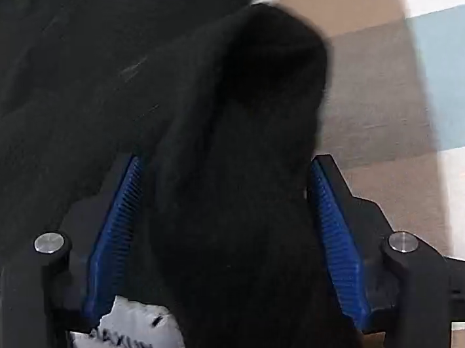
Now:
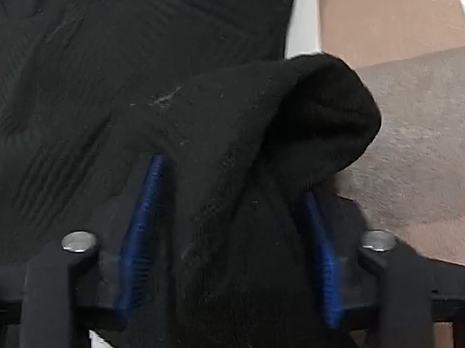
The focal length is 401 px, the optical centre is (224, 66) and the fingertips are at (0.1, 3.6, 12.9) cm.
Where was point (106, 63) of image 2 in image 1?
[90, 53]
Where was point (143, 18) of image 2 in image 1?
[126, 14]
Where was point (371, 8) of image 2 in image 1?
out of view
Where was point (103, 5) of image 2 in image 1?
[88, 4]
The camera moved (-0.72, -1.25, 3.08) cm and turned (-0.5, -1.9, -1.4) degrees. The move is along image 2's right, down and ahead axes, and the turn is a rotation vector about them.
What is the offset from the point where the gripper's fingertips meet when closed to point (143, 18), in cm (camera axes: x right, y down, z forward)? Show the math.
In image 1: (126, 14)
Lens distortion: too large to triangulate
Estimated depth ≈ 23.0 cm
Right of the camera = (x − centre x) × depth ÷ focal length = (143 − 224) × 23.0 ÷ 401 = -4.6 cm
Down from the camera = (y − centre y) × depth ÷ focal length = (18 − 66) × 23.0 ÷ 401 = -2.8 cm
Offset = (right, down, depth) − fingertips = (-4.6, -2.8, 23.0) − (0.1, 3.6, 12.9) = (-4.7, -6.4, 10.1) cm
Is that point where the fingertips would close? no
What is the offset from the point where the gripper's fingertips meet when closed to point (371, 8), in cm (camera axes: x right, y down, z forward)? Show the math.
In image 1: out of view, so can't triangulate
Estimated depth ≈ 16.7 cm
Right of the camera ≈ 6.5 cm
Down from the camera ≈ -2.6 cm
Offset = (right, down, depth) − fingertips = (6.5, -2.6, 16.7) − (0.1, 3.6, 12.9) = (6.4, -6.2, 3.8) cm
Is that point where the fingertips would close? no
